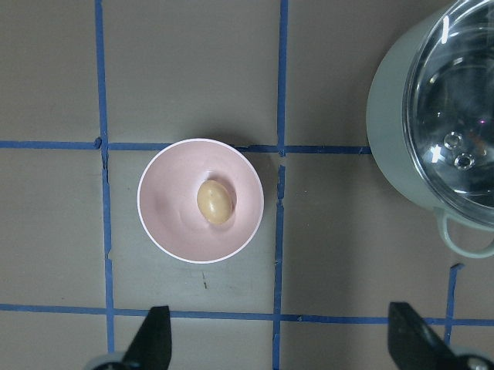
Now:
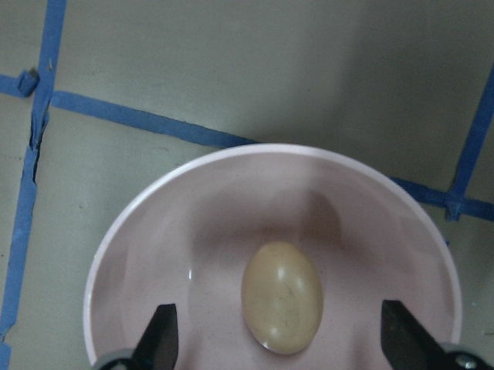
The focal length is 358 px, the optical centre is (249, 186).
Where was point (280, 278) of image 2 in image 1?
[209, 193]
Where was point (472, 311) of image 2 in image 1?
[306, 195]
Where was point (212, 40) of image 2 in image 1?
[165, 108]
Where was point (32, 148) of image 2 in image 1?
[104, 168]
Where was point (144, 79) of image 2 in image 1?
[142, 130]
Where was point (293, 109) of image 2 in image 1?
[204, 127]
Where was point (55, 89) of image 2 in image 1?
[109, 142]
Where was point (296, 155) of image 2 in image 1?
[196, 143]
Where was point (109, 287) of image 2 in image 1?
[146, 205]
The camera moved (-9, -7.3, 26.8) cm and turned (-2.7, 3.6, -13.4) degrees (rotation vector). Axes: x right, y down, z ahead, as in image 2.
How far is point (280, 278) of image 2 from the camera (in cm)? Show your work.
Match in image 1: (209, 193)
Lens distortion: small
Corrected for the turn = (209, 193) rotated by (2.7, -3.6, 13.4) degrees = (188, 164)
Shift in y = 164 - 278 = -114 px
Pixels from centre = 164 - 186 = -22 px
Depth = (focal length * move down - pixels from centre * move ahead) / shift = (358 * (-7.3) - (-22) * 26.8) / (-114) = (-2613.4 - (-589.6)) / (-114) = -2023.8 / (-114) = 17.8 cm
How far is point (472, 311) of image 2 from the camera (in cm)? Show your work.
Match in image 1: (306, 195)
Lens distortion: small
Corrected for the turn = (306, 195) rotated by (2.7, -3.6, 13.4) degrees = (282, 189)
Shift in x = 282 - 472 = -190 px
Pixels from centre = 282 - 249 = 33 px
Depth = (focal length * move right - pixels from centre * move ahead) / shift = (358 * (-9) - 33 * 26.8) / (-190) = (-3222 - 884.4) / (-190) = -4106.4 / (-190) = 21.6 cm
